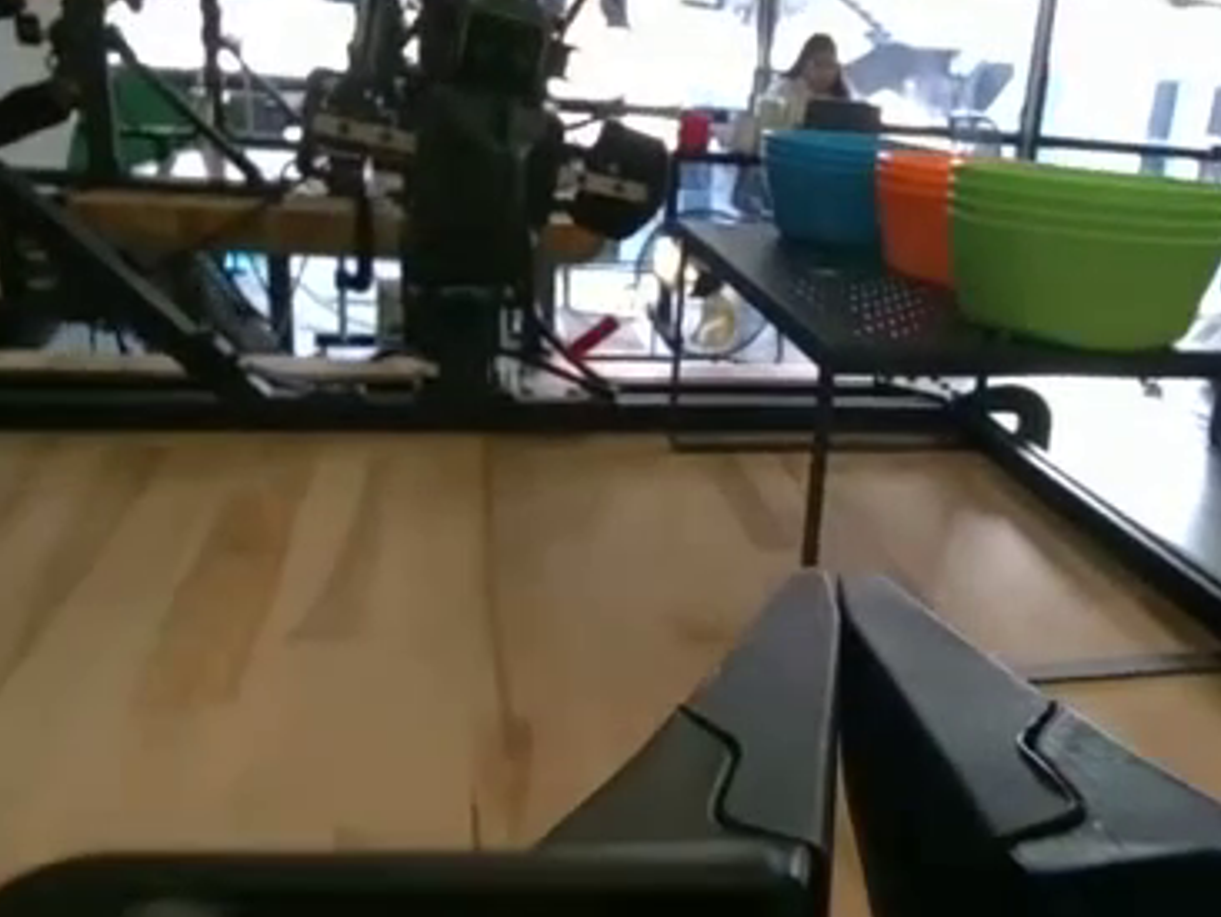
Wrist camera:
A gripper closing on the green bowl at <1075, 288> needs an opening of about 4.6 centimetres.
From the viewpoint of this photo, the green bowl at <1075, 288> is 42.5 centimetres away.
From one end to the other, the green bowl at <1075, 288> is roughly 9.9 centimetres.
